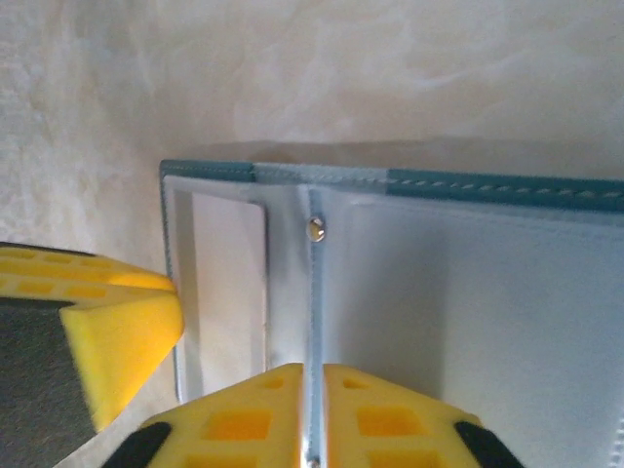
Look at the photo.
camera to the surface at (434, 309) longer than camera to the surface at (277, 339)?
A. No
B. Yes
A
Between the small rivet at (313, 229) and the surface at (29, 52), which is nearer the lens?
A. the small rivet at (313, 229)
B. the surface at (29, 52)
A
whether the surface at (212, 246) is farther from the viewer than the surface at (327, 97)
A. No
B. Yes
B
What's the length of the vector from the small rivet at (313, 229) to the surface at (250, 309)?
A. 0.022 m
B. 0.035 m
B
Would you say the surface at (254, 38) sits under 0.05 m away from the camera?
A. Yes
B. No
B
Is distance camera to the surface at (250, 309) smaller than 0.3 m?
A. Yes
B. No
A
